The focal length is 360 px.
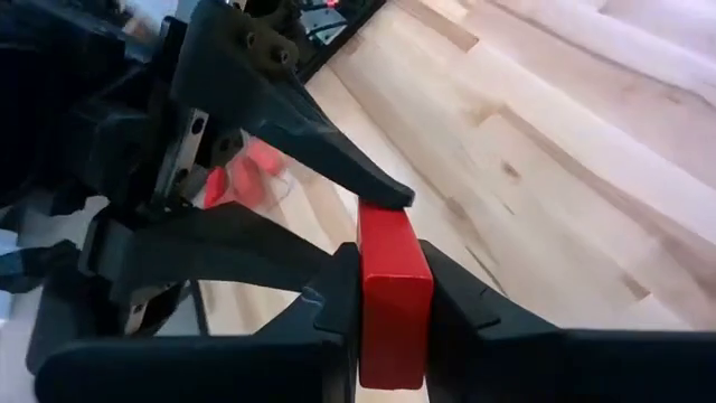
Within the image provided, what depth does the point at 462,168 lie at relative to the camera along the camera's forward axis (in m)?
0.399

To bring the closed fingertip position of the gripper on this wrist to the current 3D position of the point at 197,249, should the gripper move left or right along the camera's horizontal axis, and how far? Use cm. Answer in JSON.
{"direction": "left", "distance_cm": 6.3}

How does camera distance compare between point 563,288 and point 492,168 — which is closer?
point 563,288

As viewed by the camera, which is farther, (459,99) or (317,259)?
(459,99)

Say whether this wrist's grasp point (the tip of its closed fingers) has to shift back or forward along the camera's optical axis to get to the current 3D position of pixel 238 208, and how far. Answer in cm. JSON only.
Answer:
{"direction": "forward", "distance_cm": 4.2}

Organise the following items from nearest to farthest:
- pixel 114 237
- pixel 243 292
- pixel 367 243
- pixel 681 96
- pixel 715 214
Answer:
pixel 367 243
pixel 114 237
pixel 715 214
pixel 681 96
pixel 243 292

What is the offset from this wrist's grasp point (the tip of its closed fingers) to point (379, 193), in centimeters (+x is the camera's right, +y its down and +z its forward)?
(-0.4, -2.0, 0.4)

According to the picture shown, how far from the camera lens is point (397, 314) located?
79 mm

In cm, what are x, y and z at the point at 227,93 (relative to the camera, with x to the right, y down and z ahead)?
(-3.8, -3.1, 10.6)

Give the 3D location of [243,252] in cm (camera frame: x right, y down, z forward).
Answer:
(-3.8, 1.8, 12.0)

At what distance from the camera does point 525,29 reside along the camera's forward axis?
1.377 feet

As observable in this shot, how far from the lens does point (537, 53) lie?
400mm

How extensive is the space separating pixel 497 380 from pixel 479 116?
0.395 m

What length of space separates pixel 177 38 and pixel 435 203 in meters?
0.328

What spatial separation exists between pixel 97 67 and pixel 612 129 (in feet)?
1.265

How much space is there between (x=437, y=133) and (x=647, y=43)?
0.214 metres

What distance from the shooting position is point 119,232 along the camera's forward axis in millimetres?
117

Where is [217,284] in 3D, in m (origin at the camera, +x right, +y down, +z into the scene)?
(-0.211, 0.129, 0.547)

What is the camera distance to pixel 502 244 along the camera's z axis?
34.8 centimetres

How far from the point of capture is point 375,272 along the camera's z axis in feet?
0.255

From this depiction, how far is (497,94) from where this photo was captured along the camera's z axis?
410 millimetres

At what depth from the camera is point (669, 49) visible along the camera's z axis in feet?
1.081

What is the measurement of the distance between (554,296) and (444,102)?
250 millimetres

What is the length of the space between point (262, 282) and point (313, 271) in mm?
18

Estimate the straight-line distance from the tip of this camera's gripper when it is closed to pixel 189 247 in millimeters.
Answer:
66

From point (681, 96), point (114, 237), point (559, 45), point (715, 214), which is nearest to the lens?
point (114, 237)

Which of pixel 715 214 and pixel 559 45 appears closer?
pixel 715 214
